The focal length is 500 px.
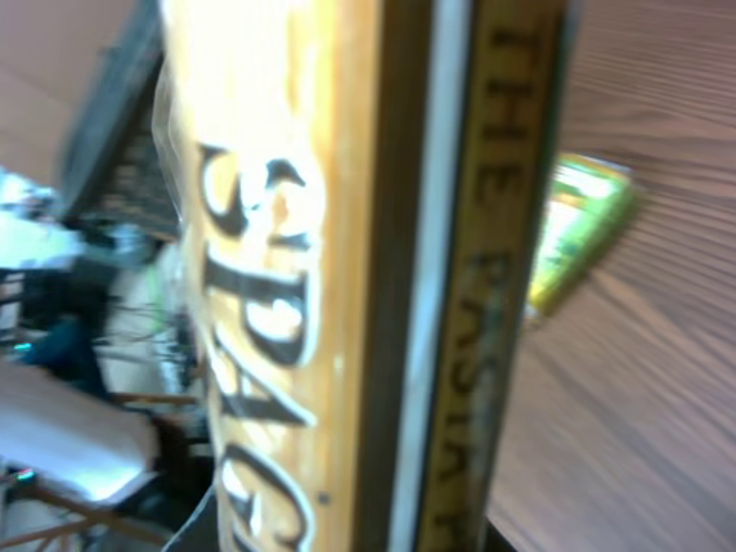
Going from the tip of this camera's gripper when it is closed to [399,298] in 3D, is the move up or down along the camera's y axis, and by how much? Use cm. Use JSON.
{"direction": "up", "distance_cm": 3.2}

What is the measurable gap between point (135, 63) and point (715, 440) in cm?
53.9

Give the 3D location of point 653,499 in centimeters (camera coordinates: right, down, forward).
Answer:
(16.9, 13.2, 30.3)

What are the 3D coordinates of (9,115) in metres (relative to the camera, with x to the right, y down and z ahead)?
(-0.535, -0.240, 0.704)

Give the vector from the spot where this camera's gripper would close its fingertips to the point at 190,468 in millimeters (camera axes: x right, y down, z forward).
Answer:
(-158, 143, 354)

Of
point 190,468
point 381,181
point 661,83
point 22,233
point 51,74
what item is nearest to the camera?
point 381,181

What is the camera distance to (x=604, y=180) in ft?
1.155

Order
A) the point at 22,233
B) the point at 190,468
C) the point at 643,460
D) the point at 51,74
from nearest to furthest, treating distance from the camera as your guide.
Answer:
the point at 643,460
the point at 190,468
the point at 51,74
the point at 22,233

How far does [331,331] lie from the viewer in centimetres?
5.7

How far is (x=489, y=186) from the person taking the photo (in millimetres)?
55

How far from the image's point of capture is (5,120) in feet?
2.307

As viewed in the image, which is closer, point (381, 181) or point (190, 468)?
point (381, 181)

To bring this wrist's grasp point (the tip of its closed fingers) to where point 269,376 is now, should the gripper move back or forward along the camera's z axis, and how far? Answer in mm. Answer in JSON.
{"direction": "back", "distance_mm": 34}

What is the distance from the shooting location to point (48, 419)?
36.3 cm

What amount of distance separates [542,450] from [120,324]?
2.864 m

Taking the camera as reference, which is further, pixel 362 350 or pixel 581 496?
pixel 581 496

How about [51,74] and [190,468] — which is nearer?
[190,468]

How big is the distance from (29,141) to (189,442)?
570 millimetres

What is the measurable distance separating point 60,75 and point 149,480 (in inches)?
24.59

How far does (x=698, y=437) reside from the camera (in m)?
0.299

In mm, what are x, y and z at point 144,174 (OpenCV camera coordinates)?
(-238, -109, 514)

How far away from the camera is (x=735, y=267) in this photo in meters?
0.316

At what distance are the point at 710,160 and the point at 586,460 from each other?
219mm

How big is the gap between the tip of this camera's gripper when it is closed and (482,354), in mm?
45

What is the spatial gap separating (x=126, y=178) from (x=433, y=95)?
532 mm

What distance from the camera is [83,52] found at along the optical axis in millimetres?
714

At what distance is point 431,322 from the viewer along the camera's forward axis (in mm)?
58
